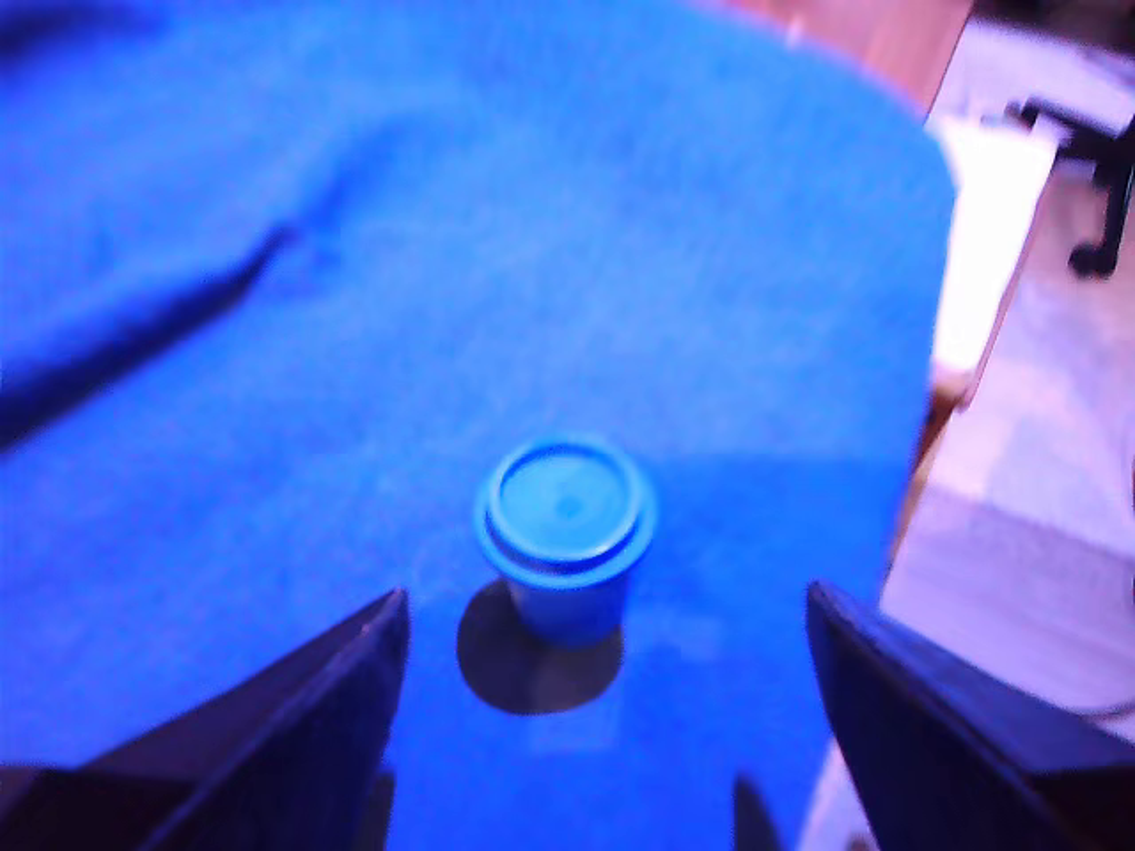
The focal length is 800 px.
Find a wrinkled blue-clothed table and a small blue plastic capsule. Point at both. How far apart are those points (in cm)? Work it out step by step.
Wrinkled blue-clothed table: pixel (268, 355), depth ≈ 22.9 cm
Small blue plastic capsule: pixel (566, 530), depth ≈ 15.1 cm
Gap in the image plane ≈ 9.5 cm
Depth gap = 22.9 − 15.1 = 7.8 cm
Total distance = √(gap in the image plane² + depth gap²) = √(9.5² + 7.8²) = 12.3 cm
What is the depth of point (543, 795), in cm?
15.6
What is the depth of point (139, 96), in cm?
32.2
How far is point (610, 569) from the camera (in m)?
0.149
